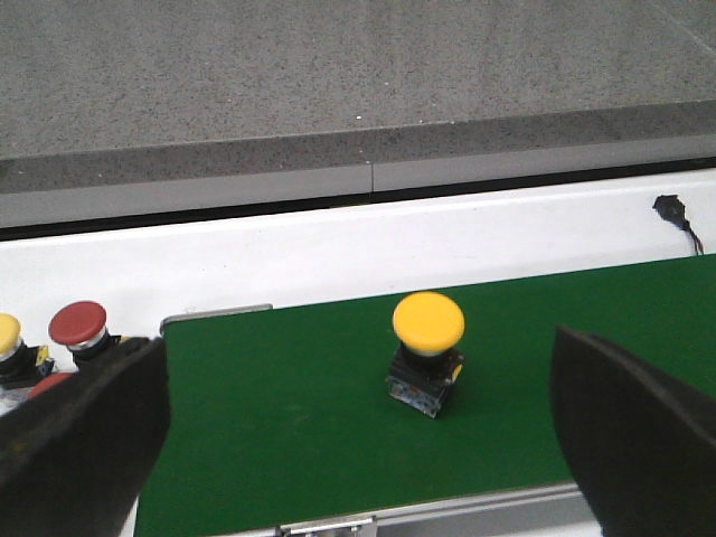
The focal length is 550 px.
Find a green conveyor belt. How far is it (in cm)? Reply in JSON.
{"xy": [289, 431], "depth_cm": 32.8}
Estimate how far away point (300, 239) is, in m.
0.54
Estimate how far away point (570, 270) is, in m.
0.50
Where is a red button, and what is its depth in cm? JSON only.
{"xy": [78, 321], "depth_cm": 38.1}
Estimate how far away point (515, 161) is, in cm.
56.2
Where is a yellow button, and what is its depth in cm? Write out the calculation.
Pixel: (429, 321)
Opposite edges: (393, 322), (463, 322)
Apparent size = 463 - 393 = 70 px
Real size ≈ 3.8 cm
Distance = focal length × real size / apparent size = 550 × 3.8 / 70 = 29.9 cm
